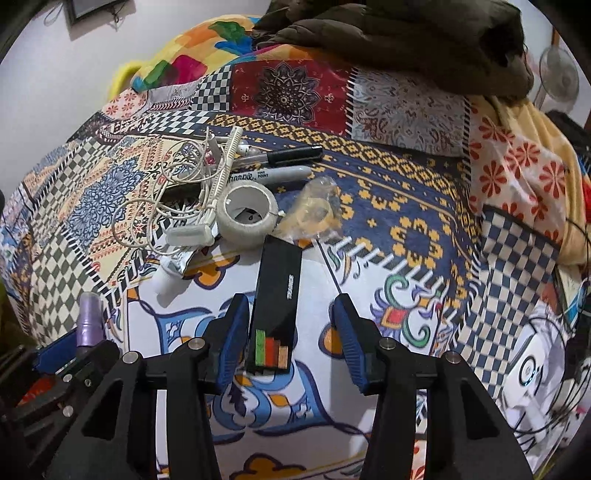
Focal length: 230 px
Say the depth of the spot at (185, 63). Approx. 0.394 metres
Report the point-to-point distance between the spot at (154, 142) and the spot at (116, 201). Approx. 0.098 metres
What's the depth to the spot at (339, 75)? Approx. 0.236 metres
What is the distance between the camera and the spot at (154, 142)? Approx. 0.232 metres
depth from camera for the spot at (116, 201) Approx. 0.185 metres
the depth at the spot at (429, 180)? Approx. 0.169 metres
The spot at (391, 139) or the spot at (269, 269), which one's closer? The spot at (269, 269)
